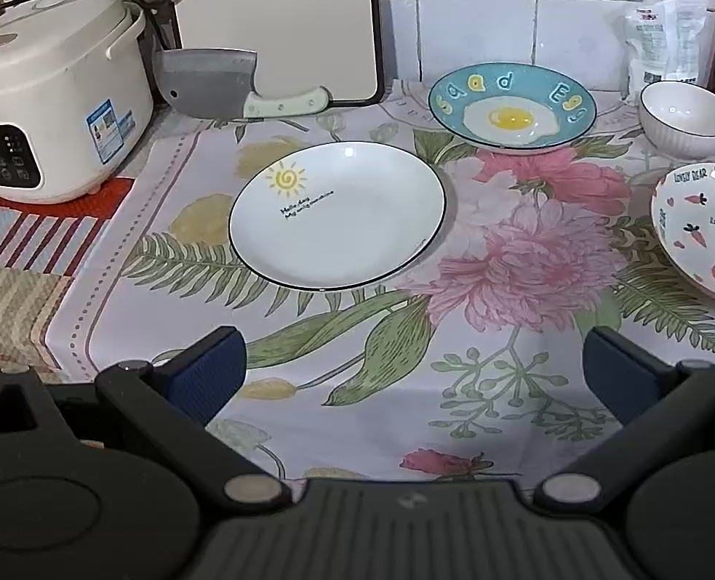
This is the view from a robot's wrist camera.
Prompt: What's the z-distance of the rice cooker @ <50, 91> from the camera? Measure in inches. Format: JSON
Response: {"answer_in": 19.6}

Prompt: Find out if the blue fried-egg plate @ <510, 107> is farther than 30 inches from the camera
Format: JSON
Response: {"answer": false}

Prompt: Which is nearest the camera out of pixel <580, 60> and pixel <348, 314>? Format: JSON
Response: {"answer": "pixel <348, 314>"}

